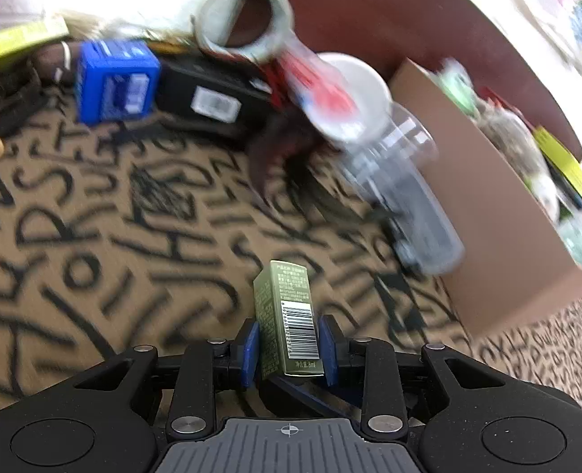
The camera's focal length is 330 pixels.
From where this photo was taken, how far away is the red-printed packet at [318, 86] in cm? 26.1 cm
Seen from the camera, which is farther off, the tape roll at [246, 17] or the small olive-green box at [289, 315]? The tape roll
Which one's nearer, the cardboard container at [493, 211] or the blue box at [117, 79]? The blue box
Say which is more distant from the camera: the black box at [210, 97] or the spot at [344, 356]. The black box at [210, 97]
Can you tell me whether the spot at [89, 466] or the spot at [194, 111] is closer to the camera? The spot at [89, 466]
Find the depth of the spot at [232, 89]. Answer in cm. 25.7 cm
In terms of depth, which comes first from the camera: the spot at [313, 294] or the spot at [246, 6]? The spot at [313, 294]
